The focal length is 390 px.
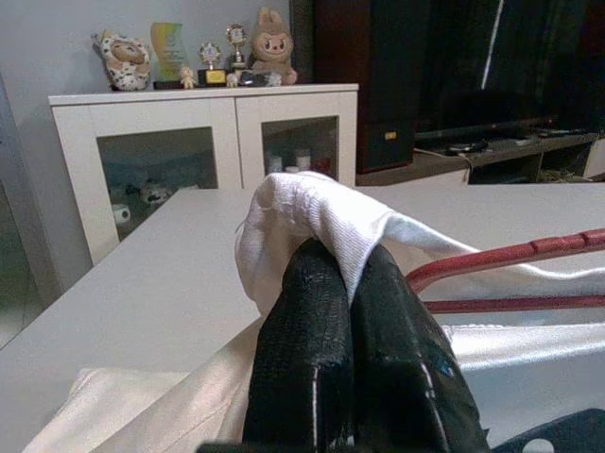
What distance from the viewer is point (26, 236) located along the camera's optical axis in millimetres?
1094

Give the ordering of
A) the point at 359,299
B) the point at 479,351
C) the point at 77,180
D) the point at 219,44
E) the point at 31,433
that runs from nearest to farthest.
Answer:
the point at 359,299, the point at 479,351, the point at 31,433, the point at 77,180, the point at 219,44

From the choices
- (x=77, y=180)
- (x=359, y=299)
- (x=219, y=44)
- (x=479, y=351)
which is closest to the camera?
(x=359, y=299)

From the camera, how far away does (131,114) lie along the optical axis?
0.81 m

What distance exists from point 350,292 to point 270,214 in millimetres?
35

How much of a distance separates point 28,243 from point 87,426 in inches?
43.78

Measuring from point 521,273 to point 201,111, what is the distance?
0.86 meters

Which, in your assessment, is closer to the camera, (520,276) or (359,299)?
(359,299)

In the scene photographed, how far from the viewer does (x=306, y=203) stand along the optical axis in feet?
0.28

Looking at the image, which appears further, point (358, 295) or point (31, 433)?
point (31, 433)

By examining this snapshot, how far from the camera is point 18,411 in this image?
9.55 inches

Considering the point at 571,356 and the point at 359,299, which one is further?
the point at 571,356

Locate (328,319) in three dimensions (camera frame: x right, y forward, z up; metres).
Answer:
(0.004, 0.061, -0.014)

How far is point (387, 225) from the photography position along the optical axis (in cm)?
8.3

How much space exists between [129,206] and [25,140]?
1.351 ft

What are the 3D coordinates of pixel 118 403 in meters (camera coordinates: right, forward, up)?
(-0.117, 0.238, -0.109)

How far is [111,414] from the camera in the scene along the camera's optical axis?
0.23m

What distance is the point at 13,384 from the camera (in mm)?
267

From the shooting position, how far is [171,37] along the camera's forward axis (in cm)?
103.5

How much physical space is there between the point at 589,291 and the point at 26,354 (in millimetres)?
364

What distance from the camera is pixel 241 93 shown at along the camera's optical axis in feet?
2.94

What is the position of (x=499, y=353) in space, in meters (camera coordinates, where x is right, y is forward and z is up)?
(0.053, 0.105, -0.034)

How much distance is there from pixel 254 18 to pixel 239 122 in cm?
50.4
